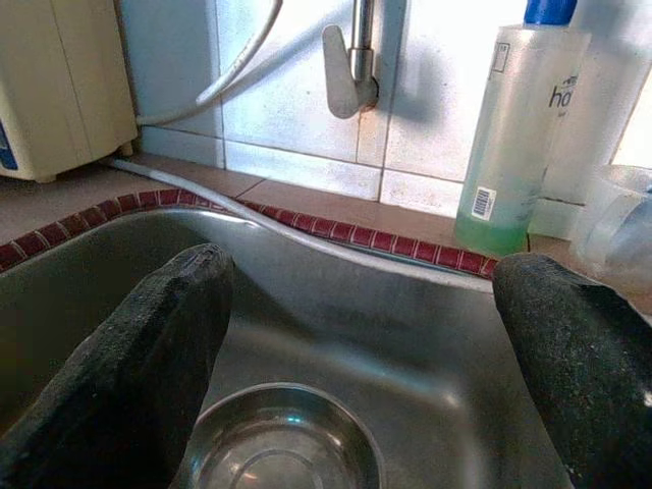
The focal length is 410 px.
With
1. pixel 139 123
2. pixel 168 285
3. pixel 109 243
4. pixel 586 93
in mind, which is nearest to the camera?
pixel 168 285

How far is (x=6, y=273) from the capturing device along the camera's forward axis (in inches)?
12.11

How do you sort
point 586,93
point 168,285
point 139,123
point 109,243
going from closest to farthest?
1. point 168,285
2. point 586,93
3. point 109,243
4. point 139,123

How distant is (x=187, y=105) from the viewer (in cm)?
45.9

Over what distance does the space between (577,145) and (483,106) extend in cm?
9.5

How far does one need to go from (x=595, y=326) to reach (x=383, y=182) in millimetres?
364

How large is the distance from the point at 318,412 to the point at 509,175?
25.2 centimetres

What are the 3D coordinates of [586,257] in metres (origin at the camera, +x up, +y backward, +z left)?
(-0.015, -0.320, -0.208)

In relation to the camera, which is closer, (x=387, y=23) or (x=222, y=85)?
(x=387, y=23)

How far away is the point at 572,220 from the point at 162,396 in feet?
1.30

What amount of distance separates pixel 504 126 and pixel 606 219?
0.337ft

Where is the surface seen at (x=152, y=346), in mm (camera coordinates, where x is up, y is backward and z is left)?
(-16, -61, 26)

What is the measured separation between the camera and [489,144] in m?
0.31

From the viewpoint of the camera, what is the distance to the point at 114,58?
43.5cm

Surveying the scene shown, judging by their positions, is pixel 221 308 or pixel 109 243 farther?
pixel 109 243

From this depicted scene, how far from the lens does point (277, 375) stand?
401 millimetres

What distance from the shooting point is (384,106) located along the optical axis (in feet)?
1.28

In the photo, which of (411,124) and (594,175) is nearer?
(594,175)

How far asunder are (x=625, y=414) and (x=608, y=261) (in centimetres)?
30.2

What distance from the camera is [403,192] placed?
0.42 meters

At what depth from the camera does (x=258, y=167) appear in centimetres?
46.9

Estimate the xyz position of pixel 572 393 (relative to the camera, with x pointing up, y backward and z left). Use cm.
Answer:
(-2.7, -7.0, -4.3)

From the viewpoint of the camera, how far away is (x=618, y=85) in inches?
12.37
